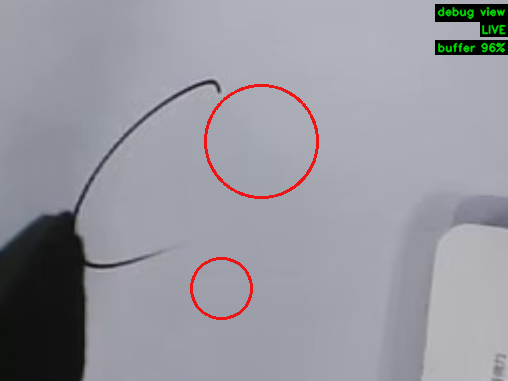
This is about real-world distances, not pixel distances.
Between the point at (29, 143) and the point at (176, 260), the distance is 11 cm.
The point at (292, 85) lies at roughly 46 cm from the camera.
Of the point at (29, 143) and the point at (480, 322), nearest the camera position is the point at (480, 322).
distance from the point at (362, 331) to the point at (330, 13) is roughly 16 cm
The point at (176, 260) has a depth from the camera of 45 cm.
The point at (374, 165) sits 44 cm from the camera.
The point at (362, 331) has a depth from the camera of 42 cm.
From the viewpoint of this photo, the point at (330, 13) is 46 cm away.
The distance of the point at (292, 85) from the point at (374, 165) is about 6 cm.
